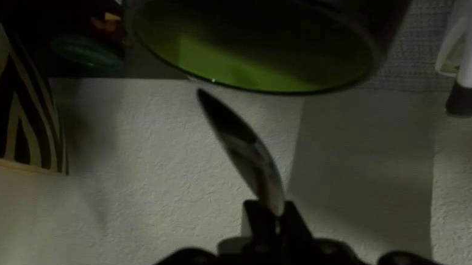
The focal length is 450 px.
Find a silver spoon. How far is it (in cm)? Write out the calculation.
Pixel: (241, 142)
Edges: (230, 158), (260, 139)
Span in the image = √((260 - 230)² + (158 - 139)²) = 36 px
Physical span ≈ 1.3 cm
Depth = focal length · physical span / span in the image = 450 · 1.3 / 36 = 16.2 cm
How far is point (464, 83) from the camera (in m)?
0.26
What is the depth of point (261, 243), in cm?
13.0
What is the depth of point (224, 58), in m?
0.18
